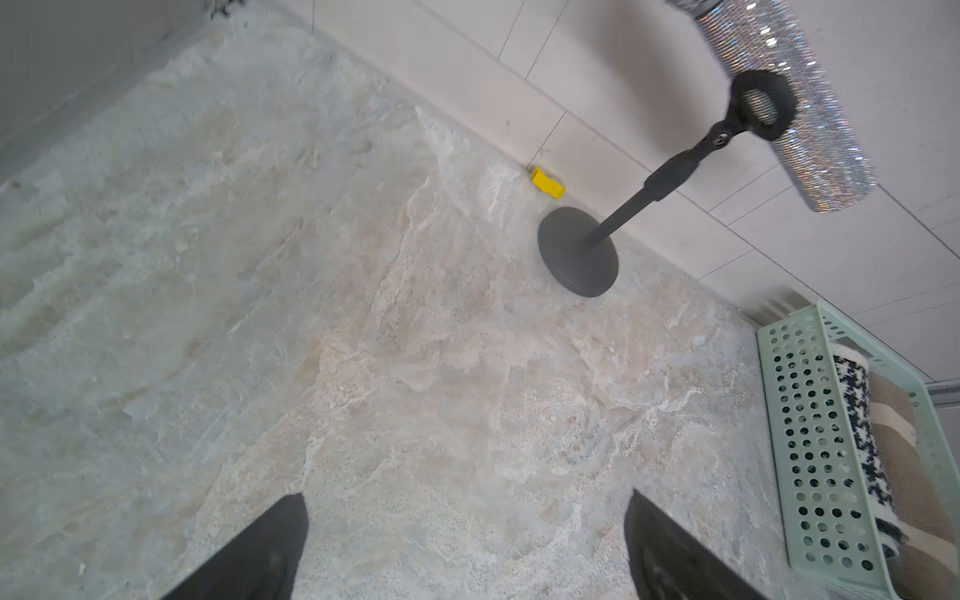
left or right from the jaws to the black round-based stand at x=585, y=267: Right.
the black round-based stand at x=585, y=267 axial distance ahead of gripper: 30 cm.
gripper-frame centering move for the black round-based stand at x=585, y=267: 13 cm right, then 4 cm down.
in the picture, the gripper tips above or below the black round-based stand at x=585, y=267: Below.
